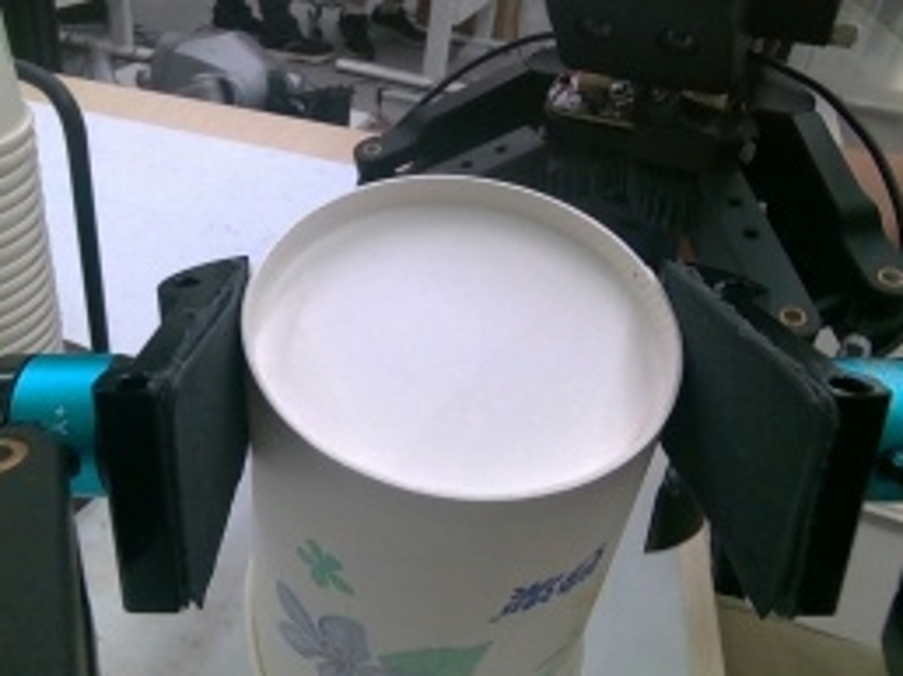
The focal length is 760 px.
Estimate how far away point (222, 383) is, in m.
0.09
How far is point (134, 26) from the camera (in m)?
2.83
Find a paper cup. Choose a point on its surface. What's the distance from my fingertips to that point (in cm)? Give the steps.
Where the fingertips would meet: at (450, 358), depth ≈ 11.4 cm
Paper cup: at (460, 316), depth ≈ 9.9 cm
Forward = object depth - fingertip depth = 9.9 - 11.4 = -1.5 cm
Right of the fingertips ≈ 0.0 cm
Down from the fingertips ≈ -0.6 cm
Total distance = √(forward² + right² + down²) = √((-1.5)² + 0.0² + (-0.6)²) = 1.6 cm
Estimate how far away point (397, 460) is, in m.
0.08
